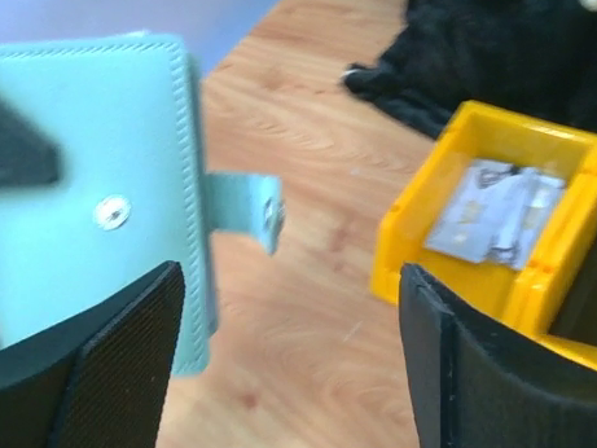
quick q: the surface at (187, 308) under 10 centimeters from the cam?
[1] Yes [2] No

2

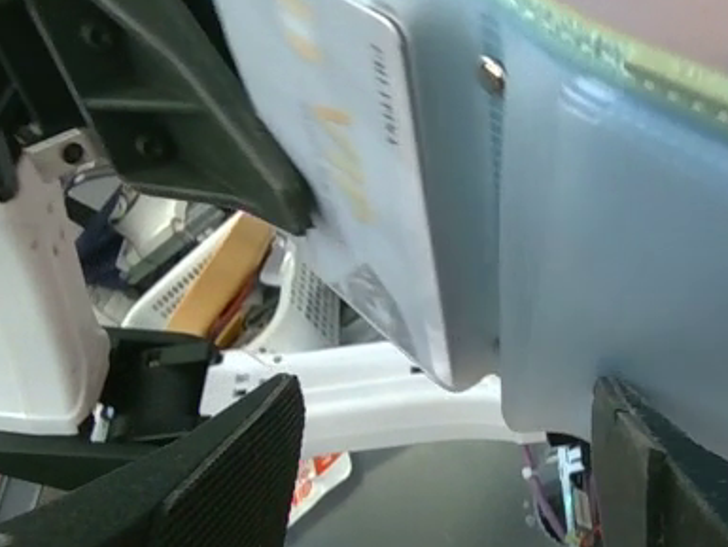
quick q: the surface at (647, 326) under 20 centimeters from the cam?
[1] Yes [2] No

1

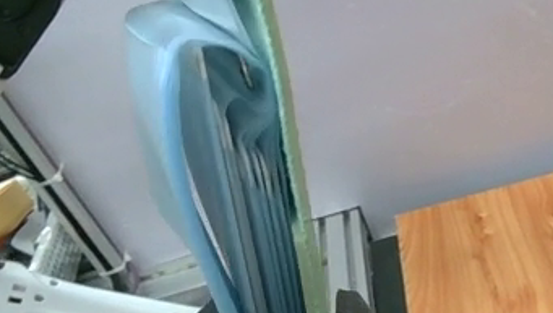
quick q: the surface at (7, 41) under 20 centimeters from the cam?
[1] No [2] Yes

1

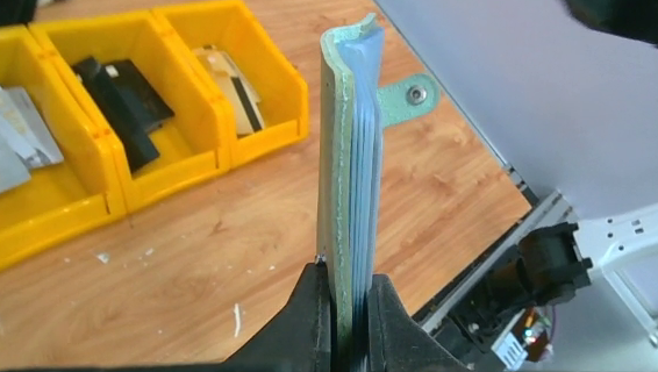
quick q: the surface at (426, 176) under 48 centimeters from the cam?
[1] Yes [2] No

2

